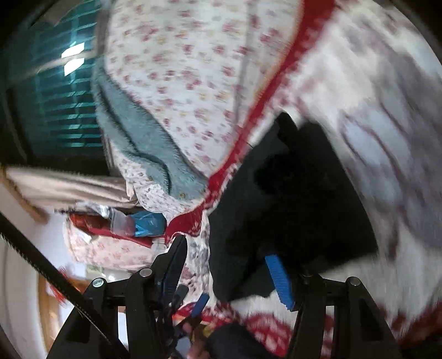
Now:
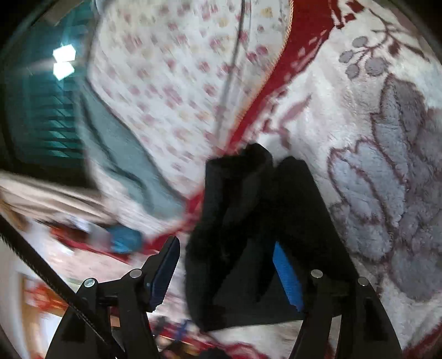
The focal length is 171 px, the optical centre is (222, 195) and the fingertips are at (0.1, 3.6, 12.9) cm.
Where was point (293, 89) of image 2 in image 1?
[305, 65]
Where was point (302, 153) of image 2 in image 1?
[317, 119]
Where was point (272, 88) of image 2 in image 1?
[286, 66]
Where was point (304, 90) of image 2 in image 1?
[315, 65]
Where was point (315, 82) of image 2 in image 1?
[324, 58]
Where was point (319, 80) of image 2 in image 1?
[327, 56]
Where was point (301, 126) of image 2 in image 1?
[315, 96]
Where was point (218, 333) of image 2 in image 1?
[240, 302]
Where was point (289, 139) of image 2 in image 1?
[305, 109]
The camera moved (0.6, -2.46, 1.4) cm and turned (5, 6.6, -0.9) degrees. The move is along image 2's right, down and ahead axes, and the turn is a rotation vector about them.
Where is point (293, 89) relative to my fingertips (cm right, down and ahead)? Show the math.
Same point in image 1: (305, 65)
Lens distortion: too large to triangulate
Estimated depth ≈ 18.2 cm
Right of the camera ≈ 9.5 cm
Down from the camera ≈ -14.3 cm
Offset = (right, down, depth) - fingertips = (9.5, -14.3, 18.2) - (0.1, 3.6, 12.9) = (9.4, -17.9, 5.3) cm
If I closed now, would that point be between the fingertips? no
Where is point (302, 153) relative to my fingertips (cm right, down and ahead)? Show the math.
Same point in image 1: (317, 119)
Lens distortion: too large to triangulate
Estimated depth ≈ 14.8 cm
Right of the camera ≈ 7.7 cm
Down from the camera ≈ -4.1 cm
Offset = (right, down, depth) - fingertips = (7.7, -4.1, 14.8) - (0.1, 3.6, 12.9) = (7.6, -7.7, 1.9) cm
If I closed now, would that point be between the fingertips? no
